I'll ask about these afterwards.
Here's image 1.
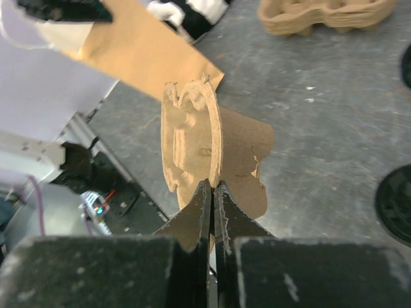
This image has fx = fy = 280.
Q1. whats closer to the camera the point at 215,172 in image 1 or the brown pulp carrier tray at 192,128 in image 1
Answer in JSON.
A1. {"estimate": "point at 215,172 in image 1"}

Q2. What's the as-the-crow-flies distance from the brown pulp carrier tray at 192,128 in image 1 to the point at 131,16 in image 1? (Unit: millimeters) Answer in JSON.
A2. {"estimate_mm": 297}

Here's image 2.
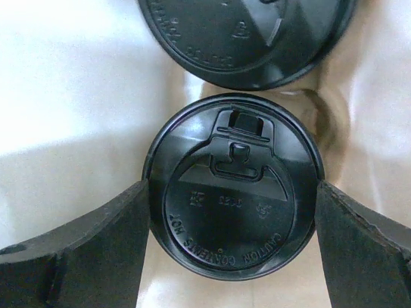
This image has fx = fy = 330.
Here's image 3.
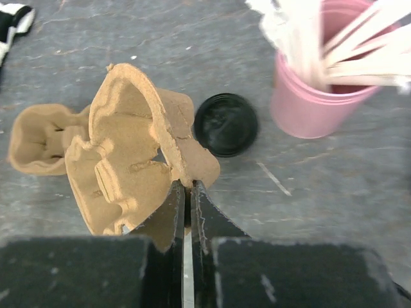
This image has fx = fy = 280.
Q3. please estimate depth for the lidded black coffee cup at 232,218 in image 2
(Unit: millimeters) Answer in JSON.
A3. {"estimate_mm": 144}

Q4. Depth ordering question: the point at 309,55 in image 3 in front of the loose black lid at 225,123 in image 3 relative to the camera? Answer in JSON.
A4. {"estimate": true}

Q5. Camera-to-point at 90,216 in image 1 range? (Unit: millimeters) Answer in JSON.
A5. {"estimate_mm": 660}

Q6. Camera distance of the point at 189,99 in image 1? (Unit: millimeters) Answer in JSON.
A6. {"estimate_mm": 181}

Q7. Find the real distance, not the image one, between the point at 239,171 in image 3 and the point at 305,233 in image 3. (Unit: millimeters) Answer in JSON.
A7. {"estimate_mm": 122}

